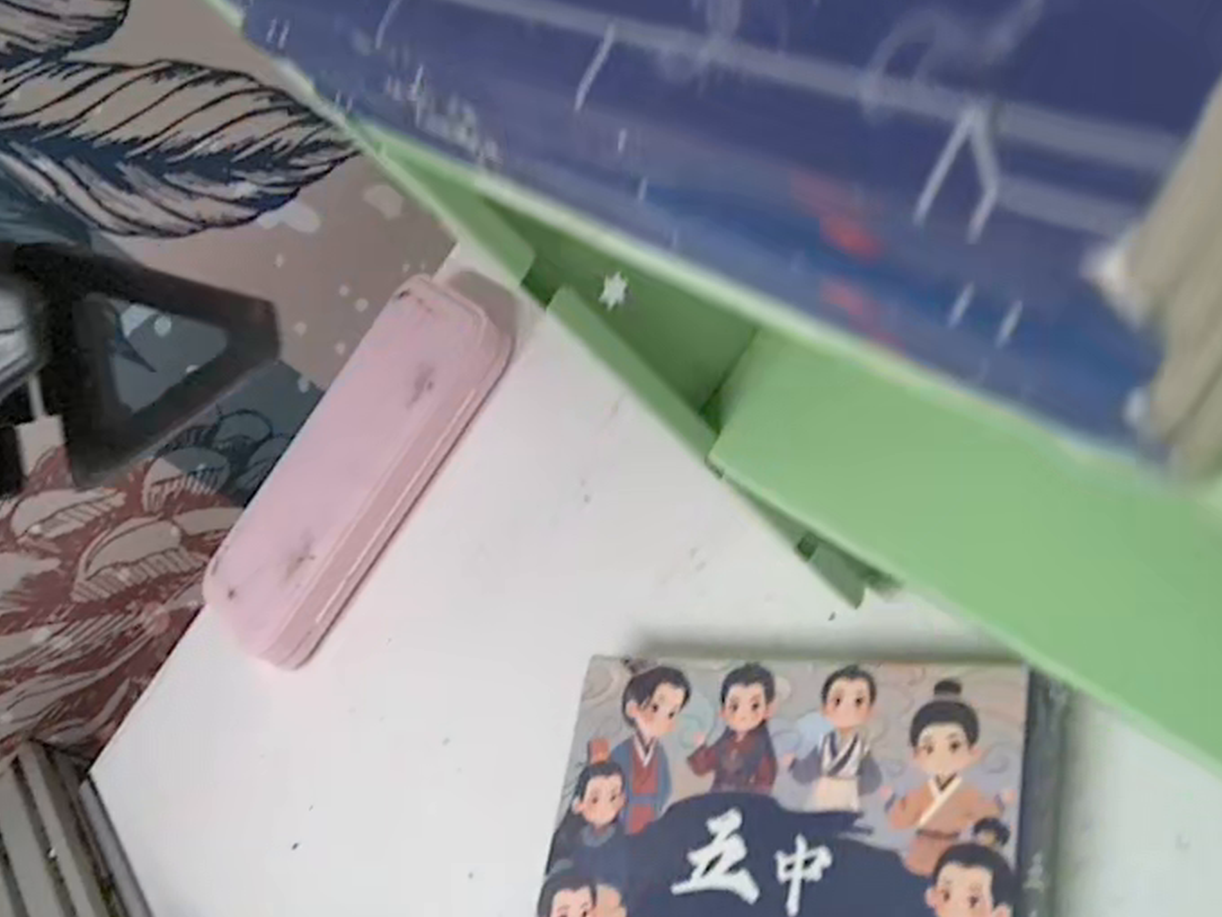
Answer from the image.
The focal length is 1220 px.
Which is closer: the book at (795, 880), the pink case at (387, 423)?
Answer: the book
